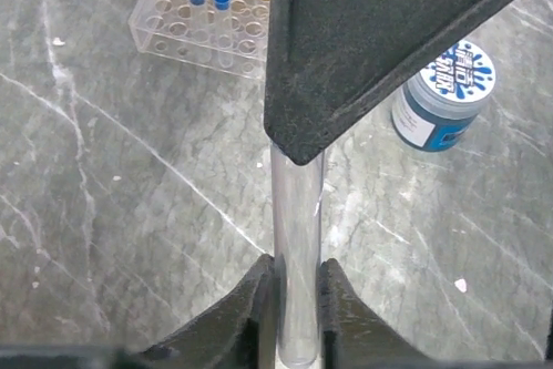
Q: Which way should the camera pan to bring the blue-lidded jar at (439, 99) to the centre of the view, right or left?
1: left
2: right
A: 2
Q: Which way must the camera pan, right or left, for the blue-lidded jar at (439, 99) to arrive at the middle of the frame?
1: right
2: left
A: 1
